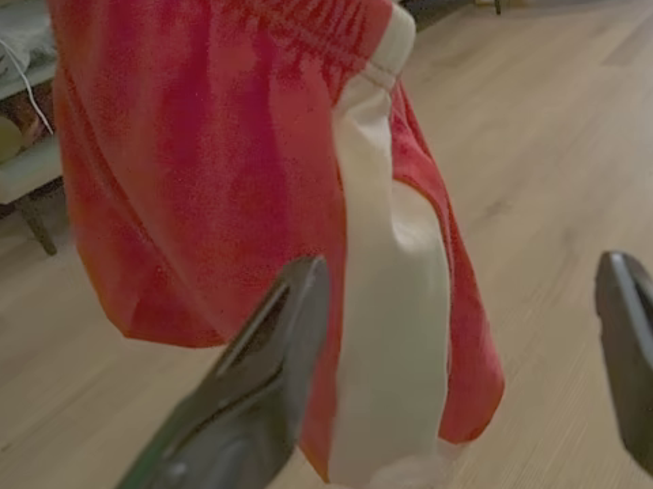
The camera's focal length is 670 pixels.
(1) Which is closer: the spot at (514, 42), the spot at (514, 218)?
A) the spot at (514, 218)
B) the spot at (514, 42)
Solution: A
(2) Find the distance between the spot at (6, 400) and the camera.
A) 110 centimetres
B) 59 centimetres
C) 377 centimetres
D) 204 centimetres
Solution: A
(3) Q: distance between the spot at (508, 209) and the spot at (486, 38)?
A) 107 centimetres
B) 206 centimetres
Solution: A
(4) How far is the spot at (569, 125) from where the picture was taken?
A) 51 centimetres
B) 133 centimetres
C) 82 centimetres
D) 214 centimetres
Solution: B
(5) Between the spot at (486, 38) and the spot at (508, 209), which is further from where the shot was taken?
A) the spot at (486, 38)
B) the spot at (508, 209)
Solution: A
